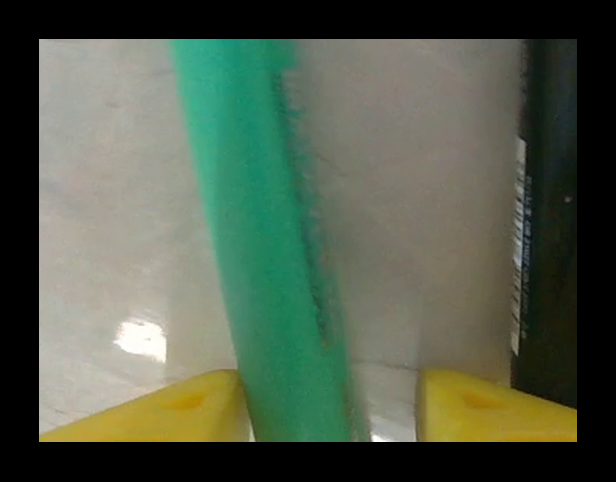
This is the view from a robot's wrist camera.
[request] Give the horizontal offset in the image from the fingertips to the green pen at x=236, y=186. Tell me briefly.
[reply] Approximately 12 mm left.
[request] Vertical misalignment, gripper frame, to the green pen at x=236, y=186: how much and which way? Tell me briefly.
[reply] 37 mm up in the wrist view.
